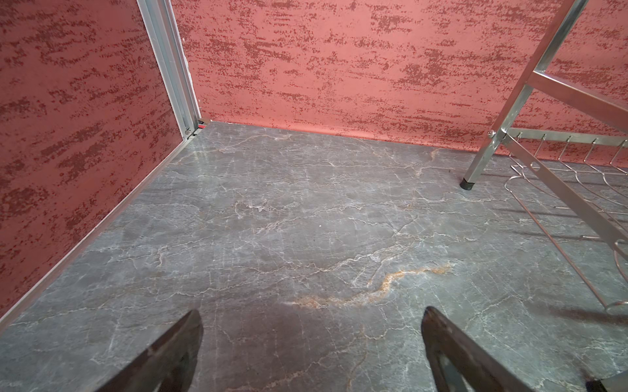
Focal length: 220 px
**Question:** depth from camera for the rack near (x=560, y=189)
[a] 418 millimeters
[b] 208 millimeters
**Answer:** [b] 208 millimeters

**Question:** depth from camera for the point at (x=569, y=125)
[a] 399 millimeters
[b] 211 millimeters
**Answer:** [a] 399 millimeters

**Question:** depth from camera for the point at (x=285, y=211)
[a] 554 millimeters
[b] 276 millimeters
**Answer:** [b] 276 millimeters

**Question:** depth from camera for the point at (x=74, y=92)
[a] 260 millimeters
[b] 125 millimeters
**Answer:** [a] 260 millimeters

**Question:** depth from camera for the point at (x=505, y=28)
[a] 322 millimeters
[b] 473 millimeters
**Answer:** [a] 322 millimeters

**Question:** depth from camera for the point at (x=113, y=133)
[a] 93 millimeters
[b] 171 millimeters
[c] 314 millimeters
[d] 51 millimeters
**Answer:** [c] 314 millimeters

